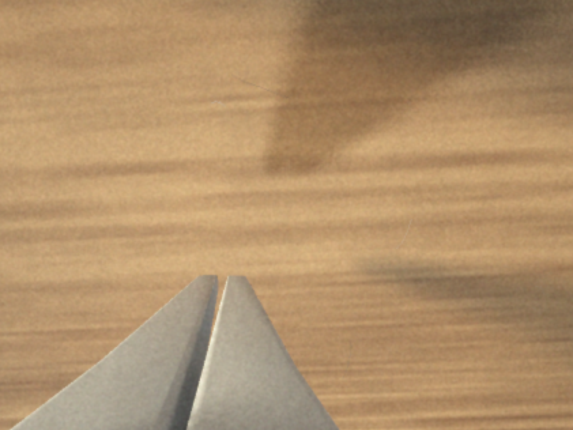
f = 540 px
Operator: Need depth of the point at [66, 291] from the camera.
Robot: 0.162 m.
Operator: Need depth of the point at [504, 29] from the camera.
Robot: 0.115 m.
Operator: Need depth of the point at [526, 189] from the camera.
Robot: 0.136 m.
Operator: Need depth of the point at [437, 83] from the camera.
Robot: 0.122 m.
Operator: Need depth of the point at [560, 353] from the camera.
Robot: 0.167 m.
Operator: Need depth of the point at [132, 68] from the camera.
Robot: 0.123 m.
